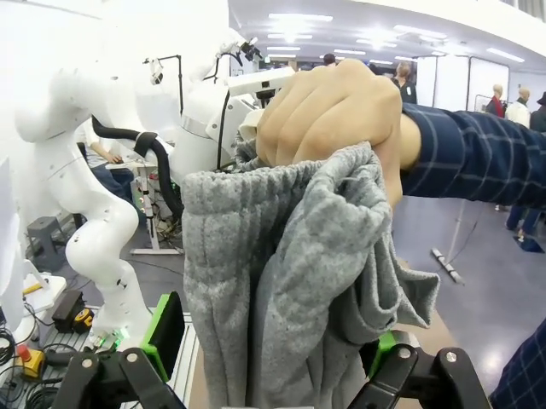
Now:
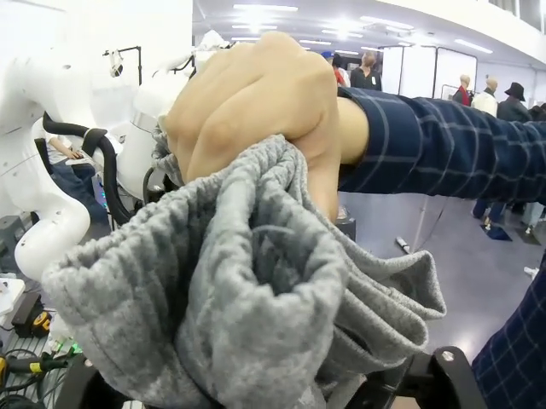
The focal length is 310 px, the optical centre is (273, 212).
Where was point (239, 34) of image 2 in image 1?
[274, 44]
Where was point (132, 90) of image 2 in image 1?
[172, 97]
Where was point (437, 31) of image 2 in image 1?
[469, 40]
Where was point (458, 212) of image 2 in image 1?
[492, 223]
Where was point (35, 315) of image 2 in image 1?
[76, 312]
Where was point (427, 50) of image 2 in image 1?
[461, 60]
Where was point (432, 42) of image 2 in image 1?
[465, 51]
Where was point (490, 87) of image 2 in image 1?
[523, 97]
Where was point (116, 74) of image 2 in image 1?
[156, 82]
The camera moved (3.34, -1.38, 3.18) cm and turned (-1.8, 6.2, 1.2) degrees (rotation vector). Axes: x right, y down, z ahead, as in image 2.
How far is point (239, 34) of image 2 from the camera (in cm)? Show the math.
Same point in image 1: (274, 44)
Lens distortion: too large to triangulate
Depth by eye ≈ 569.1 cm
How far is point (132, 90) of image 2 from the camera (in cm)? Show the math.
Same point in image 1: (172, 97)
Lens distortion: too large to triangulate
Depth by eye ≈ 223.2 cm
